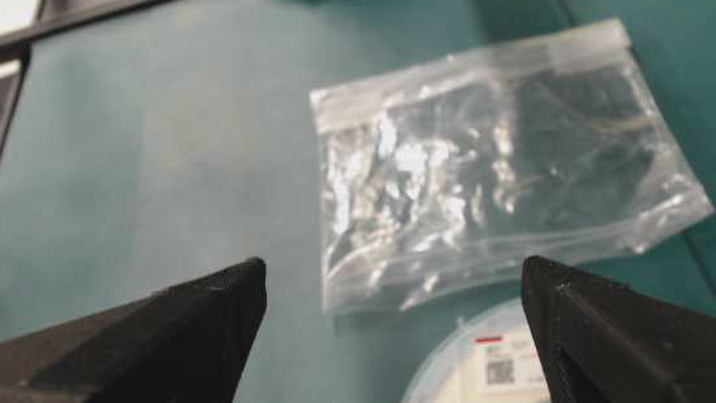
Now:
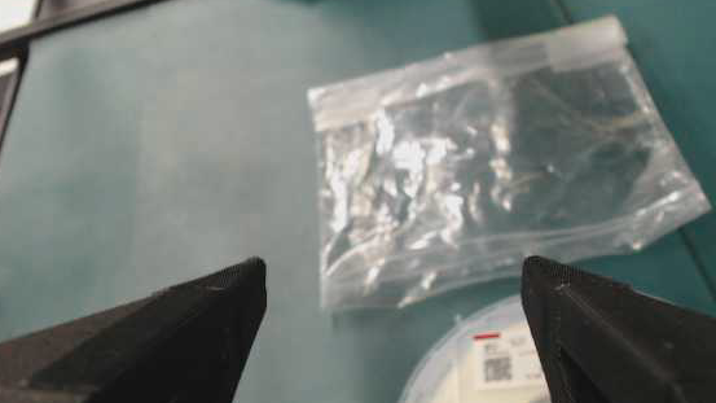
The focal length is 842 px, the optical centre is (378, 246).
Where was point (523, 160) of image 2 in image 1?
[526, 162]
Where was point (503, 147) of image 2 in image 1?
[505, 149]
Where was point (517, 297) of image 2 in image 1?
[518, 298]
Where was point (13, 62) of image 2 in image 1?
[15, 64]
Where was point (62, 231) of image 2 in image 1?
[64, 232]
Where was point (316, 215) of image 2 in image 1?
[318, 217]
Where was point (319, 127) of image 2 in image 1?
[321, 129]
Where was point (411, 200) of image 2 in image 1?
[413, 202]
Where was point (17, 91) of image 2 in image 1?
[19, 93]
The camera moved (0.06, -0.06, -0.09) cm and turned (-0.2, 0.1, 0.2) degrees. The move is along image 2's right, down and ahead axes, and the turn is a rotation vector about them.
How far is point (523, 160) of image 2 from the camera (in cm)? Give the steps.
In image 1: (526, 162)
Lens distortion: small
With the camera's turn undone = (526, 162) rotated by (0.2, -0.1, -0.2) degrees = (524, 159)
Disparity in x = 524 - 523 = 1 px, too small to triangulate
Depth ≈ 52.4 cm
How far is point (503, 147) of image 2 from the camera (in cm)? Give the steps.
In image 1: (505, 149)
Lens distortion: small
With the camera's turn undone = (505, 149) rotated by (0.2, -0.1, -0.2) degrees = (503, 146)
Disparity in y = 146 - 147 = -1 px, too small to triangulate
Depth ≈ 53.6 cm
